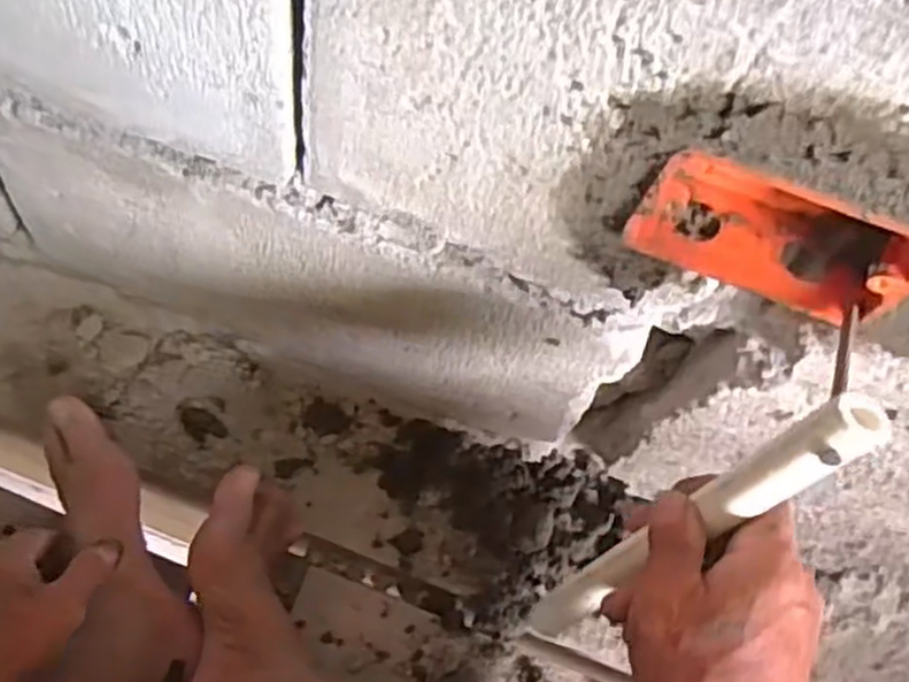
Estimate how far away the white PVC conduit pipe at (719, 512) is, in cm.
39.4
